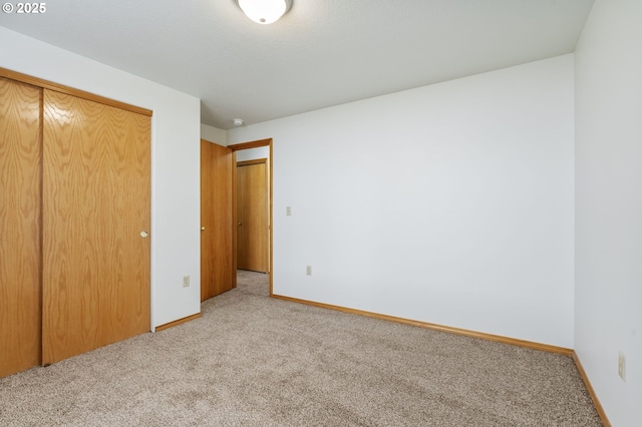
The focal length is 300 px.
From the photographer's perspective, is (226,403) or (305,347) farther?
(305,347)

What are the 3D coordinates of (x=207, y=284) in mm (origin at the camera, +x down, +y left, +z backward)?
(900, 1449, -3783)

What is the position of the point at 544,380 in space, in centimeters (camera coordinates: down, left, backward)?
(108, -144, -192)

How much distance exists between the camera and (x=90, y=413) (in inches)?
63.8

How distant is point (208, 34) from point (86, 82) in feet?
3.74

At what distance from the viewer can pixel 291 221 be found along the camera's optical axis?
3.76m

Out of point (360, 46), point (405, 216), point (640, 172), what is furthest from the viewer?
point (405, 216)

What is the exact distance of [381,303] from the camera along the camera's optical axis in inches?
122

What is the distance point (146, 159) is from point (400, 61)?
7.78ft

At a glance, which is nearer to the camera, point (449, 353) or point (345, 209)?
point (449, 353)

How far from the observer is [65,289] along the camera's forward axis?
2242 millimetres

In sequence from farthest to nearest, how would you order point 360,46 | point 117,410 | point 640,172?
point 360,46
point 117,410
point 640,172

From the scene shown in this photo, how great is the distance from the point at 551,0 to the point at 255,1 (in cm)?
167

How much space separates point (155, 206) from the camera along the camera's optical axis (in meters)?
2.77

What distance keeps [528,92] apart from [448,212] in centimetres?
114

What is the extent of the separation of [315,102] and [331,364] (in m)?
2.59

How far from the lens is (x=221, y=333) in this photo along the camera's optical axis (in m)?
2.71

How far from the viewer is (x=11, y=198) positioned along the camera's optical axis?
1980 mm

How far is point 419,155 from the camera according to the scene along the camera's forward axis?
2.88 m

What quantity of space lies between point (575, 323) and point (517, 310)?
37cm

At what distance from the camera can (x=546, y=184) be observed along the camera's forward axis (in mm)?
2342

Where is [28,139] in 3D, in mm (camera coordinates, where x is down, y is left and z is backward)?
(-512, 2030, -2064)

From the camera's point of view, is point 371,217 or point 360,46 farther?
point 371,217
